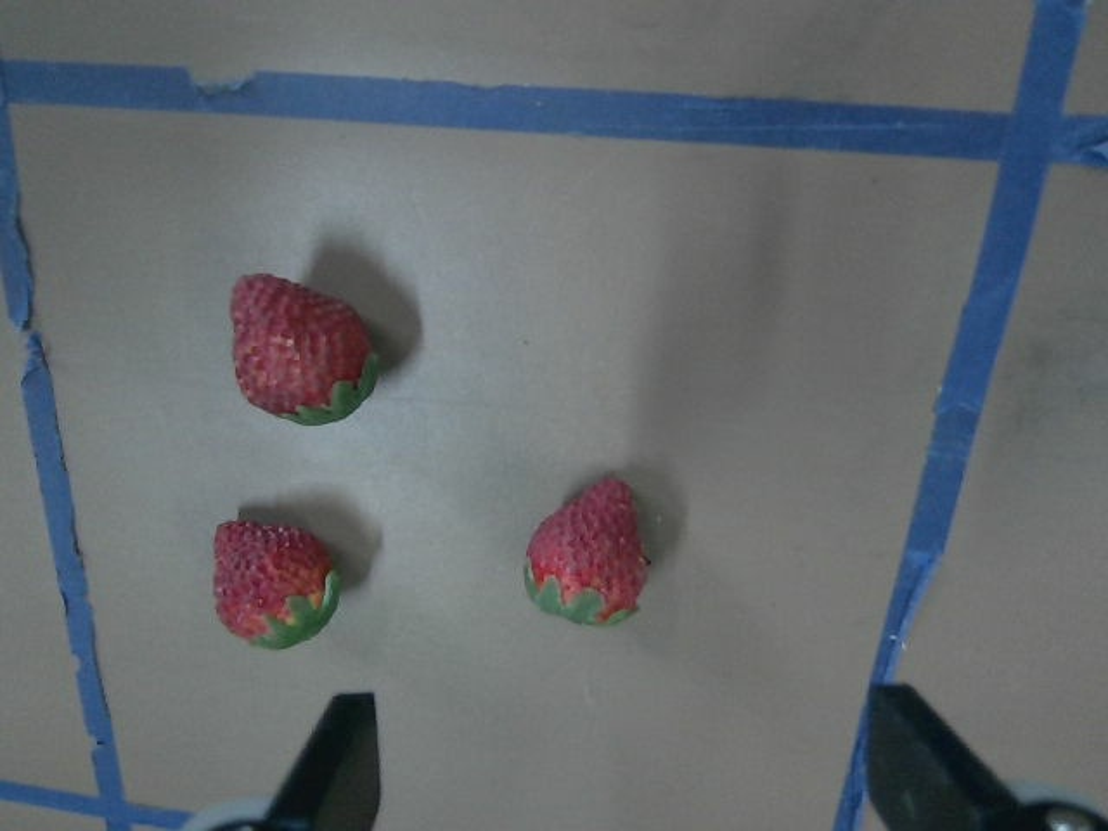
| width across the strawberry at (305, 362) | 0.033 metres |
